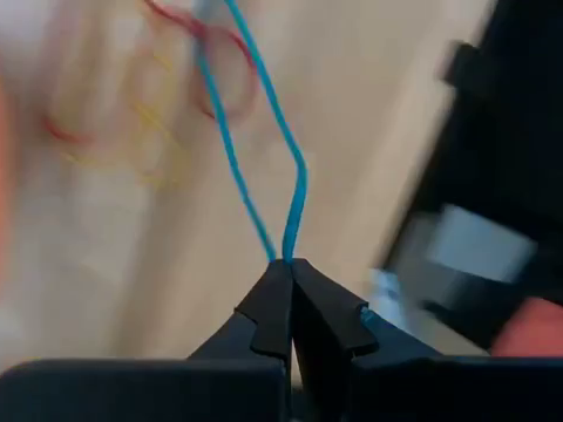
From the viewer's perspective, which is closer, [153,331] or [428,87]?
[153,331]

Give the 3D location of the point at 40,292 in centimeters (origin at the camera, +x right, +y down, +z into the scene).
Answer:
(-12.6, 4.3, 18.7)

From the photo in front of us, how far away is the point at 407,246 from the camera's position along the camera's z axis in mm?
327

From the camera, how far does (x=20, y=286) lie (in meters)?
0.181

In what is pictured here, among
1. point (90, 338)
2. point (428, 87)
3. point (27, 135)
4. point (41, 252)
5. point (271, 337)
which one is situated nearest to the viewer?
point (271, 337)

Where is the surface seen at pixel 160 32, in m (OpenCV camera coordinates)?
(-0.056, -0.083, 0.171)

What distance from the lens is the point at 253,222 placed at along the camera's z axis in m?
0.238

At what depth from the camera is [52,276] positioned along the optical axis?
18.7cm

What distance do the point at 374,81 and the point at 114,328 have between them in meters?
0.220

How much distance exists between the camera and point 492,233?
681mm

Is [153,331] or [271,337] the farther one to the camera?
[153,331]

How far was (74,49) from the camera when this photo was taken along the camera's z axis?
157mm

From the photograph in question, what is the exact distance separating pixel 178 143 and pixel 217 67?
0.043 metres

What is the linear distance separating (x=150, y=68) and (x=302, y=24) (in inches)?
3.35

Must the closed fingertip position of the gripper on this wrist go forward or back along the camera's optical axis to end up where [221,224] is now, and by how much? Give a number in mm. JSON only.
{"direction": "forward", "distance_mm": 117}

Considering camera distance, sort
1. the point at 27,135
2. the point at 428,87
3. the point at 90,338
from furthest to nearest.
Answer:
the point at 428,87 > the point at 90,338 > the point at 27,135

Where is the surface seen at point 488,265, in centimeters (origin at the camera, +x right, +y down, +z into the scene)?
(37.2, 9.9, 71.4)

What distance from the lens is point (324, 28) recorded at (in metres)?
0.213

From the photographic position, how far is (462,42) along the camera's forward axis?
26.9 centimetres

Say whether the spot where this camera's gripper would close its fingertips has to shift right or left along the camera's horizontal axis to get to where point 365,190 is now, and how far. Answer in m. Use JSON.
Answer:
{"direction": "right", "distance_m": 0.058}

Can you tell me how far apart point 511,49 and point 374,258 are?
0.614 ft

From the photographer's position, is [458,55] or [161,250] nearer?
[161,250]

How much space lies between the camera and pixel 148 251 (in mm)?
209

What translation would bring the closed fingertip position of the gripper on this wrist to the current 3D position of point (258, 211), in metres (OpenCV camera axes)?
(-0.016, -0.020, 0.127)

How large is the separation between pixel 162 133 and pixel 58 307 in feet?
0.361

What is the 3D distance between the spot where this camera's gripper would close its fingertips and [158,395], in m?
0.076

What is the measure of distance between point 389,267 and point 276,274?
0.829 ft
